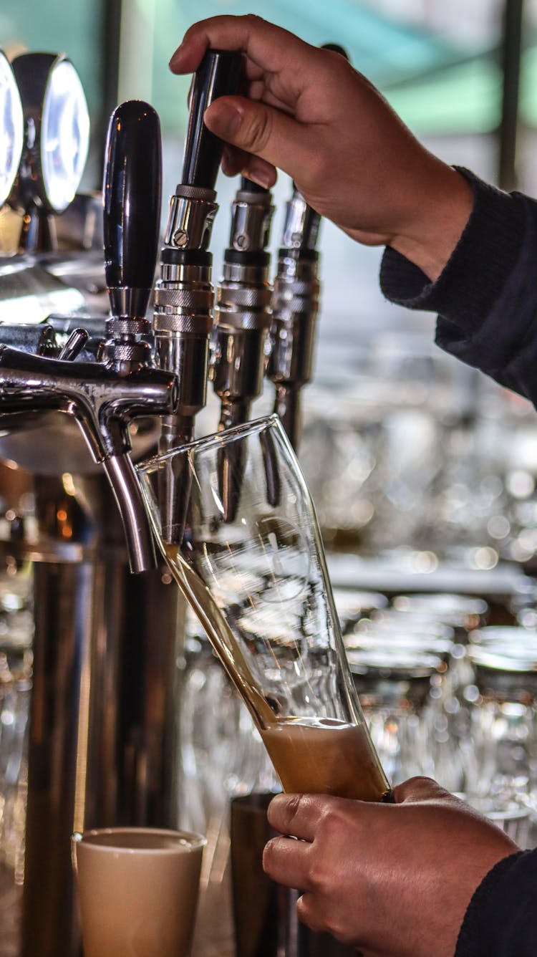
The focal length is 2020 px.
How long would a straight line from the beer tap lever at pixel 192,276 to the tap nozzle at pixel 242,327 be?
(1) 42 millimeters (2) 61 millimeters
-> (2) 61 millimeters
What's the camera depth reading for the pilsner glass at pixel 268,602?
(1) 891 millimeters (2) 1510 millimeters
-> (1) 891 millimeters
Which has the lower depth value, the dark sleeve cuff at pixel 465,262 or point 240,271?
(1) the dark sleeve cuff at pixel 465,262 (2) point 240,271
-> (2) point 240,271
